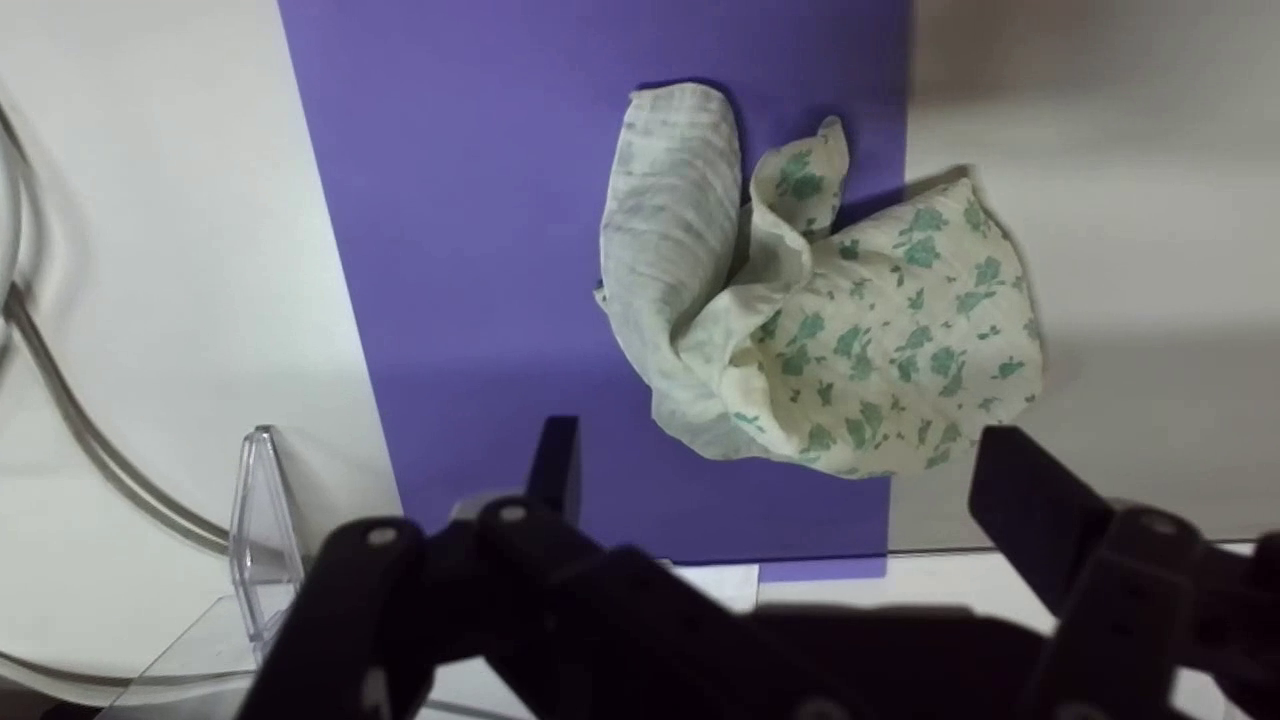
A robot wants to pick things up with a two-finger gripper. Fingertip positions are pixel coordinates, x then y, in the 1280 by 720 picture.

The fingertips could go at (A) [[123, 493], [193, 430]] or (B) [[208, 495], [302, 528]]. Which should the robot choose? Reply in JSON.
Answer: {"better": "B", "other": "misses"}

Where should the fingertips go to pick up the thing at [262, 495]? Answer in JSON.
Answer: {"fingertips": [[216, 561], [314, 544]]}

